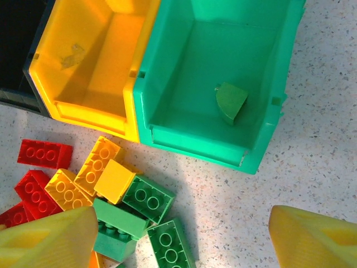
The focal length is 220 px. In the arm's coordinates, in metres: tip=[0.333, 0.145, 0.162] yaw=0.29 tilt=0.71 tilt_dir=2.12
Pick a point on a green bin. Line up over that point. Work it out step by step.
Green bin: pixel (195, 142)
Going straight down, the gripper lands at: (212, 197)
Offset right in the picture ~ -0.011 m
Offset up in the picture ~ 0.052 m
Picture right, in the arm's axes = (cos(yaw), sin(yaw)) = (cos(0.29), sin(0.29)) = (0.958, 0.286)
Picture up, in the arm's axes = (-sin(yaw), cos(yaw)) = (-0.286, 0.958)
Move = offset right * picture right + offset up * picture up = -0.011 * (0.958, 0.286) + 0.052 * (-0.286, 0.958) = (-0.025, 0.047) m
New position = tip + move = (0.333, 0.145) + (-0.025, 0.047) = (0.308, 0.192) m
Length of the move = sqrt((-0.025)**2 + 0.047**2) = 0.053 m
Lined up before the move (within 0.02 m)? 0.053 >= 0.02, so no
